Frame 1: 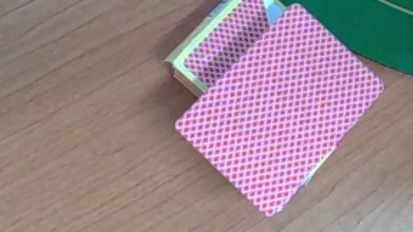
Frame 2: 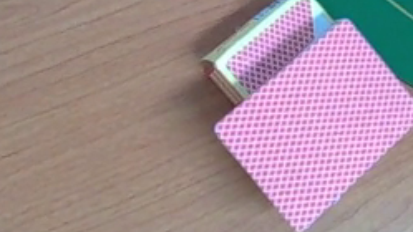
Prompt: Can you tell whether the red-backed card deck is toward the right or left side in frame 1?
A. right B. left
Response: A

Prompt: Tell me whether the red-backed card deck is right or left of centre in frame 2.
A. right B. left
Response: A

